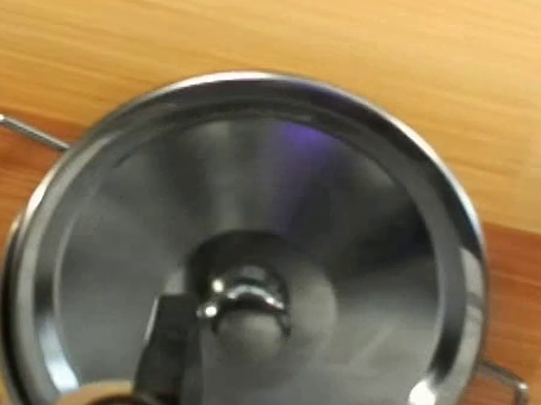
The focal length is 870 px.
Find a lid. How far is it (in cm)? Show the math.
Position in the image: (247, 193)
Endpoints: (18, 220), (482, 323)
Apparent size = sqrt((482 - 18)^2 + (323 - 220)^2) = 475 px
Real size ≈ 10.0 cm
Distance = focal length * real size / apparent size = 870 * 10.0 / 475 = 18.3 cm
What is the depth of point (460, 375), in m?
0.192
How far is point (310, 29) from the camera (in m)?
0.197
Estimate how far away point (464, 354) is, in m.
0.191
